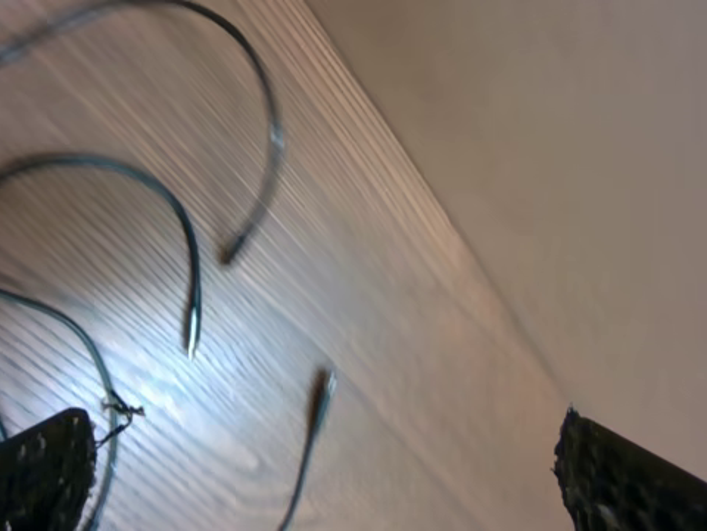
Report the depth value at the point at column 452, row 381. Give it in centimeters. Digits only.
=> 43.9
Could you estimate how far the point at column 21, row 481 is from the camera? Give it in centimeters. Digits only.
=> 7.1
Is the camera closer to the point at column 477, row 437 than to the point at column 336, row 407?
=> no
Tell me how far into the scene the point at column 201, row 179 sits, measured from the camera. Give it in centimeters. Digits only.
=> 31.4
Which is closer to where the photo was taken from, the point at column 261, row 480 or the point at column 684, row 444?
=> point at column 261, row 480
